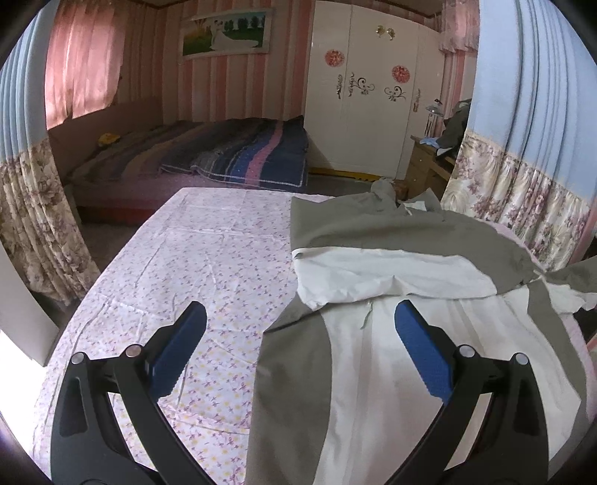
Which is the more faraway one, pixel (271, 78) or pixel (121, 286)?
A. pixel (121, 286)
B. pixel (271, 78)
B. pixel (271, 78)

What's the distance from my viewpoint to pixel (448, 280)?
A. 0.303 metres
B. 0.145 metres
A. 0.303 metres

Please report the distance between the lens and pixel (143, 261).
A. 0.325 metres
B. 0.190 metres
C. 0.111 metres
A. 0.325 metres

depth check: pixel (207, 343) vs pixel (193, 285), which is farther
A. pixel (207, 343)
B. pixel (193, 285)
B. pixel (193, 285)

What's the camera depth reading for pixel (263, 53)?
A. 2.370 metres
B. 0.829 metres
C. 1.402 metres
A. 2.370 metres

